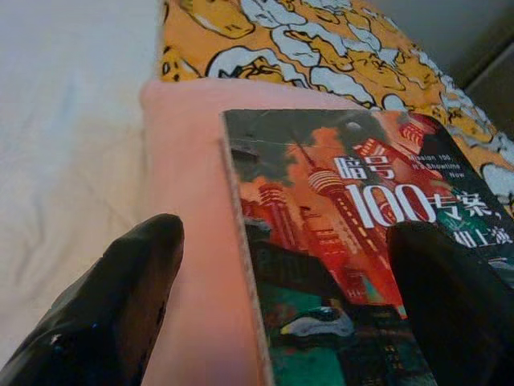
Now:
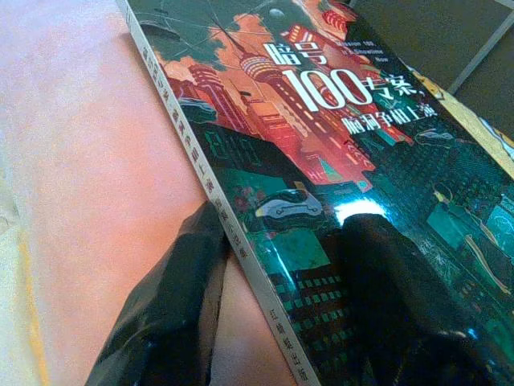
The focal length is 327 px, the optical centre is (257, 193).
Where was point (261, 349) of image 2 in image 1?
out of view
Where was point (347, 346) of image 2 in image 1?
out of view
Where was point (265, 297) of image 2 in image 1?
out of view
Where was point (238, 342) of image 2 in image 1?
out of view
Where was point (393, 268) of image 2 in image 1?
on the gripper
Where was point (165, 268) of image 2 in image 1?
on the gripper
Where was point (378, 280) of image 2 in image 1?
on the gripper
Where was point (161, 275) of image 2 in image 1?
on the gripper
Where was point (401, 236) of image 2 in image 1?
on the gripper
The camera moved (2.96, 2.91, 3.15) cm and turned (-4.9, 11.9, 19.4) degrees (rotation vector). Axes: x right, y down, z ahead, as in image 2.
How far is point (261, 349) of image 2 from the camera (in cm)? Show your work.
Match in image 1: out of view, so can't triangulate
Depth by eye ~ 8.5 cm
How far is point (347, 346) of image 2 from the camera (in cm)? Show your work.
Match in image 1: out of view, so can't triangulate
Depth by eye ~ 8.1 cm
